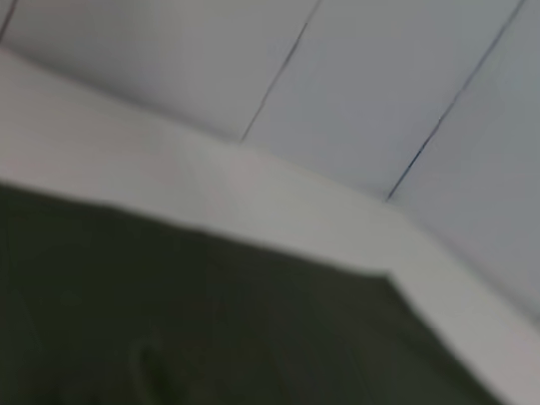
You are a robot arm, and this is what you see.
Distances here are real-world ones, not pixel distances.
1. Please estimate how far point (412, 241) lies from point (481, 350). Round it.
Best guess: 32 cm.
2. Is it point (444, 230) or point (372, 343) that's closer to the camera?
Looks like point (372, 343).
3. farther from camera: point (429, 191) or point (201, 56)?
Farther: point (429, 191)
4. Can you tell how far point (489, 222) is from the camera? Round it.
Roughly 105 cm from the viewpoint.
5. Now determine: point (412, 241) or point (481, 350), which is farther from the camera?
Point (412, 241) is more distant.
